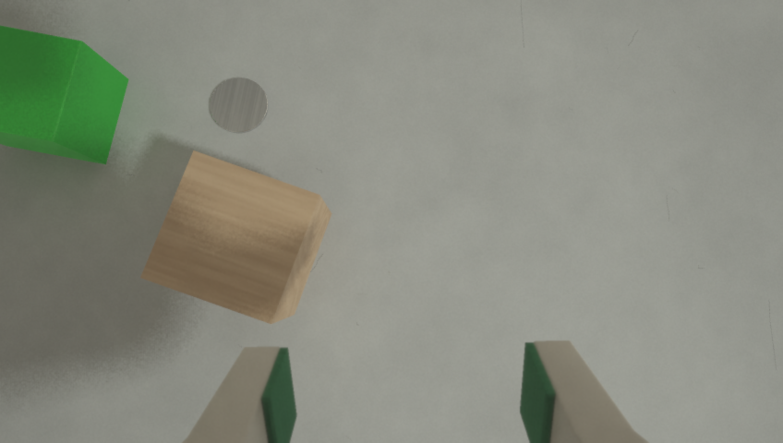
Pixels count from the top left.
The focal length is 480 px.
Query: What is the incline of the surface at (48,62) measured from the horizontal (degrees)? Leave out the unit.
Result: 0
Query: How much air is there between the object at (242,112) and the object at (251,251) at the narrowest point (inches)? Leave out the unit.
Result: 0.8
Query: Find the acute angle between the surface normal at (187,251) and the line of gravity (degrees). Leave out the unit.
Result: 0
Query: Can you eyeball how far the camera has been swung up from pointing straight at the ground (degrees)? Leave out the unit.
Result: 7
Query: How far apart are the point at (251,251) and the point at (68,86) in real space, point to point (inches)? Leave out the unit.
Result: 3.6
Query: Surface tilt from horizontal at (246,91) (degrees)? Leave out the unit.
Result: 0
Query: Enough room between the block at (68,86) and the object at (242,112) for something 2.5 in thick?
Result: no
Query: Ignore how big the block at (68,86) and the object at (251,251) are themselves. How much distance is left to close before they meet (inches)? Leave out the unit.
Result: 2.0
